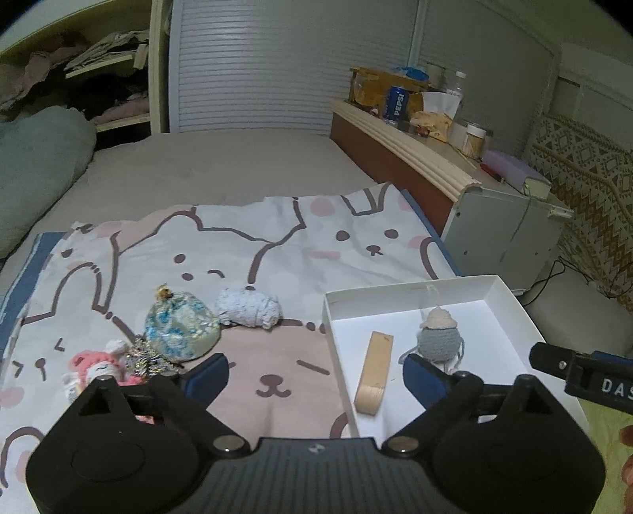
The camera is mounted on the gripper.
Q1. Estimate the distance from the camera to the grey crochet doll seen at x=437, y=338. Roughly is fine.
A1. 304 millimeters

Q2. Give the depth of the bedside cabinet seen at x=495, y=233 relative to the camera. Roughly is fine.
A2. 475 millimeters

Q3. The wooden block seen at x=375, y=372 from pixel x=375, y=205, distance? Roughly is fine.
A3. 366 millimeters

